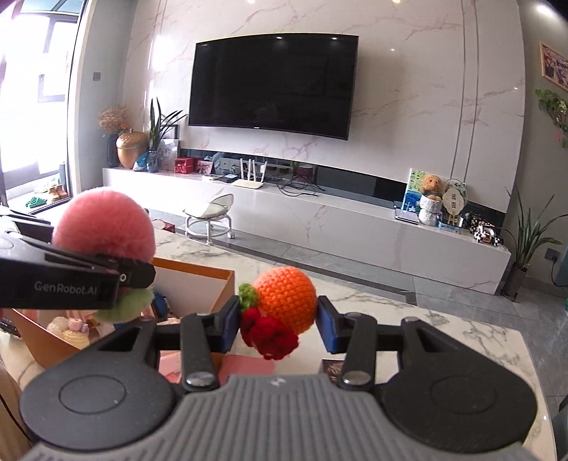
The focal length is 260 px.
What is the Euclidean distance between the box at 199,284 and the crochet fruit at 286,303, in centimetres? 29.8
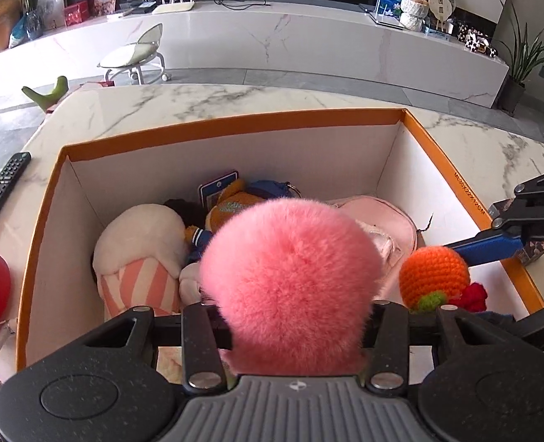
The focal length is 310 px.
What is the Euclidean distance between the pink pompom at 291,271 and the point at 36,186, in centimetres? 39.7
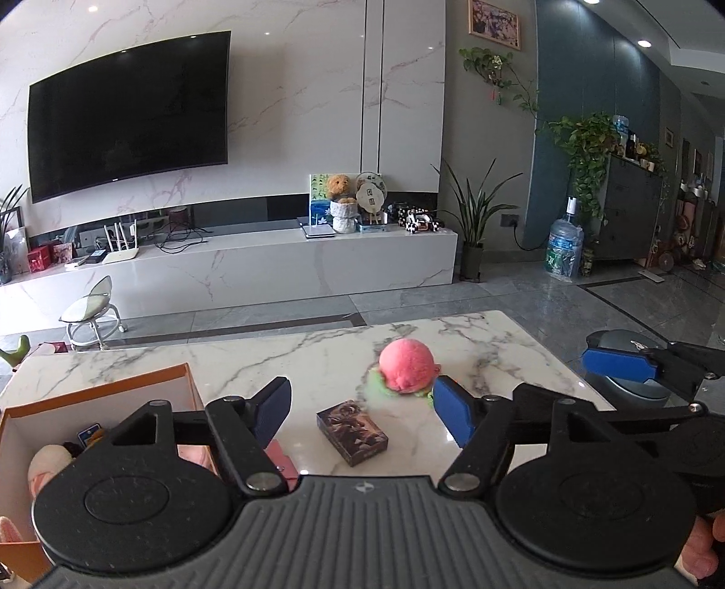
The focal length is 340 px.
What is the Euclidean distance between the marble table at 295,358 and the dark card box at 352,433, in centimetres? 21.7
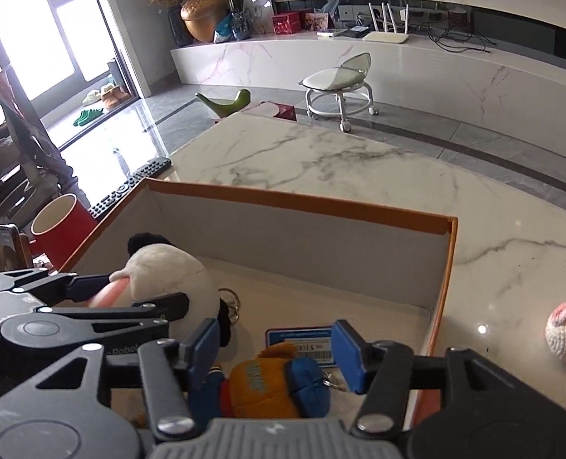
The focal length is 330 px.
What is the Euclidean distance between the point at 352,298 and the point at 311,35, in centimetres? 166.9
